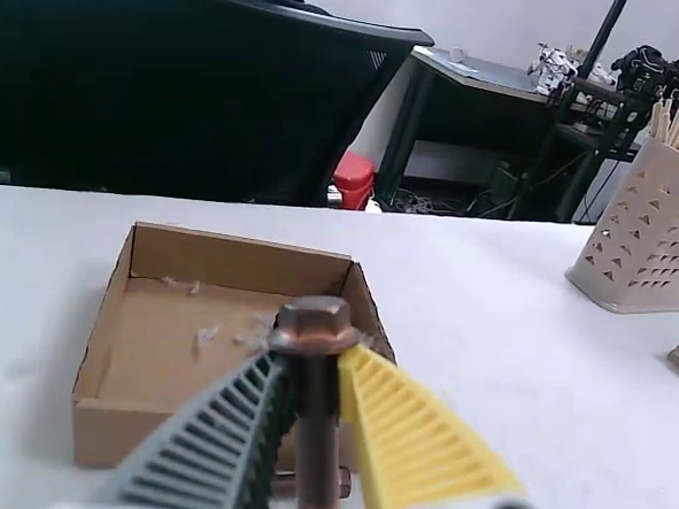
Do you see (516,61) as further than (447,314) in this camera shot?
Yes

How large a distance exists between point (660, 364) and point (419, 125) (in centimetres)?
166.0

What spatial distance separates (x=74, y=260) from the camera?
15.02 inches

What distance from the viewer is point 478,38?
206.1cm

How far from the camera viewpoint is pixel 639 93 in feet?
4.840

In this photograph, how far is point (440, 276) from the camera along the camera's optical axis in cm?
50.3

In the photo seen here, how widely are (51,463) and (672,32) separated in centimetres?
266.1

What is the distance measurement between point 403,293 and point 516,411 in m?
0.140

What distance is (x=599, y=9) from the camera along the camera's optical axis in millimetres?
2102

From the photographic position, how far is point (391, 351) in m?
0.314

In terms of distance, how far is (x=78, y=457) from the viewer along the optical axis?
24.4 cm

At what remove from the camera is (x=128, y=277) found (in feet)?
1.214

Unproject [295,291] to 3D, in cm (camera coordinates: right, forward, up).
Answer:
(-3.4, 40.0, -2.8)

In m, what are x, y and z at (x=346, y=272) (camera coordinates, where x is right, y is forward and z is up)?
(0.005, 0.400, -0.014)

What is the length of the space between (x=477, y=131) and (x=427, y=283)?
69.15 inches

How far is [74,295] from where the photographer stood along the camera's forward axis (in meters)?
0.349

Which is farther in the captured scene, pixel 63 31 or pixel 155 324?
pixel 63 31

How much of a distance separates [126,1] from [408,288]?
1.268ft

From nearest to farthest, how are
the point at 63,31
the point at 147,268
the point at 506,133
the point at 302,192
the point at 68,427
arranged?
the point at 68,427
the point at 147,268
the point at 63,31
the point at 302,192
the point at 506,133

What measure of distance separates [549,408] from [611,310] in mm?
204

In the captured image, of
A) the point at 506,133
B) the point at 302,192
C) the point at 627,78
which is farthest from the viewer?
the point at 506,133

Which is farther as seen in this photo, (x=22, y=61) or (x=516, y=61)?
(x=516, y=61)

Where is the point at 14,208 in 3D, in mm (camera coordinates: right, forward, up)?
(-265, 422, 38)
